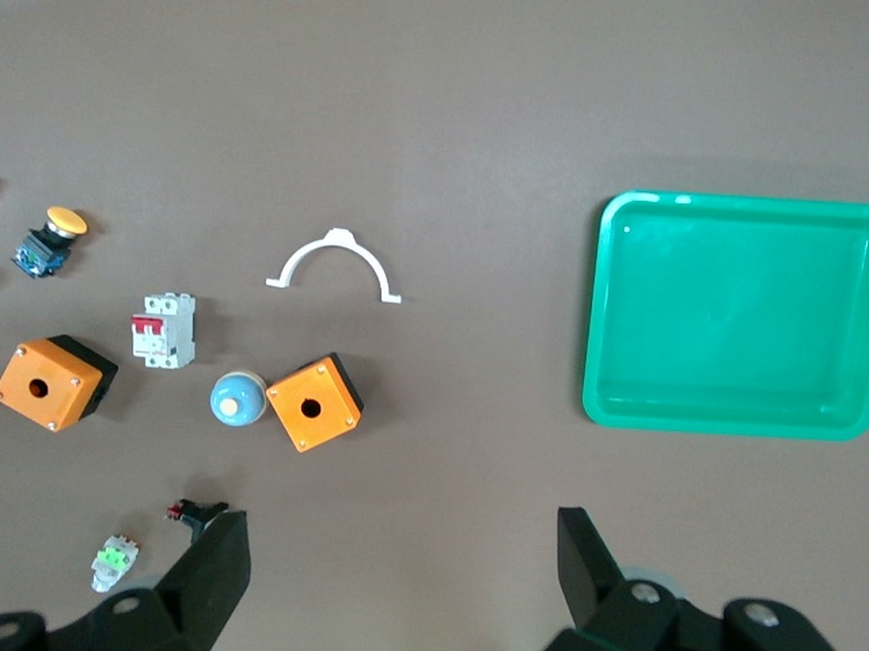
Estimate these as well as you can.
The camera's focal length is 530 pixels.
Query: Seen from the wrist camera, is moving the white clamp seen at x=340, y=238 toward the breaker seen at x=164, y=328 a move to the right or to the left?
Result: left
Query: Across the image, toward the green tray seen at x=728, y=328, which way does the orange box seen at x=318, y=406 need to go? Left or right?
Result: right
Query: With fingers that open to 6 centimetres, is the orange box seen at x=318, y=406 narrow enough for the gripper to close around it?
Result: no
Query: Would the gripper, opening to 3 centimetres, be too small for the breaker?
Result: yes
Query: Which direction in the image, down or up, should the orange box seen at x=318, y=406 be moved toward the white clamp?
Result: up
